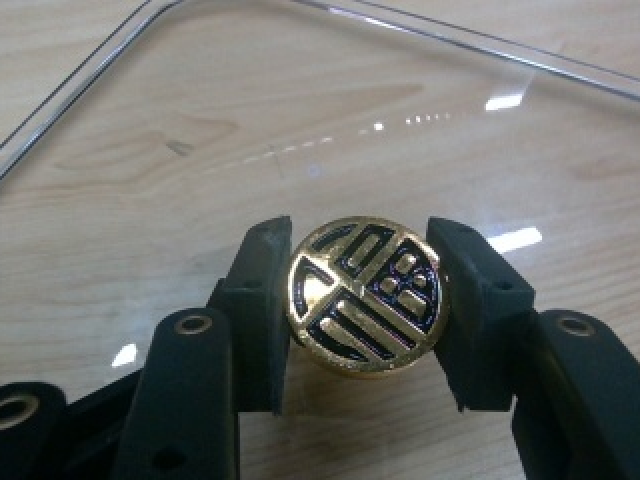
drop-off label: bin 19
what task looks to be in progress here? The gripper seems to be grasping or moving a small round gold piece with a dark pattern.
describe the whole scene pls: Two black gripper fingers come in from the bottom of the frame, with a round gold and black patterned piece between their tips. Behind it is a clear, shiny panel with a raised rim, and light wood grain shows through it. Several bright light reflections show on the clear surface.
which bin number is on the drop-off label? The drop-off label says bin 19.
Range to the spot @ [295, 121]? Approx. 15.9 centimeters.
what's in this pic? A black two-finger gripper has a round gold piece with a black geometric design between its jaws, over a clear panel on a light wood-grain surface.
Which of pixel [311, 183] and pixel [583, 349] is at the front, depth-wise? Pixel [583, 349].
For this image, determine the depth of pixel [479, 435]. Approx. 10.9 centimeters.
